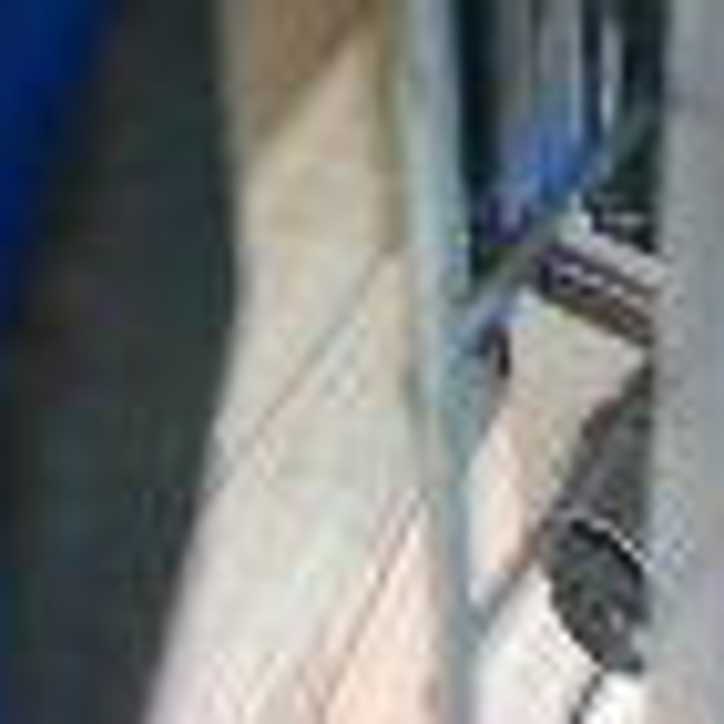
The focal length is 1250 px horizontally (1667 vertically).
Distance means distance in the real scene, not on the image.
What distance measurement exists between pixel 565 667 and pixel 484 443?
10.5cm

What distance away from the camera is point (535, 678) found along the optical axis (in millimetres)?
376

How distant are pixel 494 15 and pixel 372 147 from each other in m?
0.031

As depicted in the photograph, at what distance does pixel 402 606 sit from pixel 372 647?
0.012 meters

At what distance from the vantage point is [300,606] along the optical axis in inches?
10.12

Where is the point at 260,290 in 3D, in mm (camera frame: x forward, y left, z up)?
(223, 18, 9)

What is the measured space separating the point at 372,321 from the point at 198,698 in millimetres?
64

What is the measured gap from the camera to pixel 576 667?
15.99 inches

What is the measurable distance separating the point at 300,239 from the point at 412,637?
10.2 centimetres

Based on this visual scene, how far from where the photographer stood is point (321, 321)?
0.787 feet

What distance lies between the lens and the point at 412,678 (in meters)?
0.308

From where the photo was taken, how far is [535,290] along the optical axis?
25.1cm

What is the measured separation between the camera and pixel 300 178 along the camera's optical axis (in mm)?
225

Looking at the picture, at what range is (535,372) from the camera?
259mm

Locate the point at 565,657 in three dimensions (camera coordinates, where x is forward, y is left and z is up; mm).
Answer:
(395, -64, -70)

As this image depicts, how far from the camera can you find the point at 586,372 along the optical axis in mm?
249

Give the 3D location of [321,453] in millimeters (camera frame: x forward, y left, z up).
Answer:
(250, 8, -14)
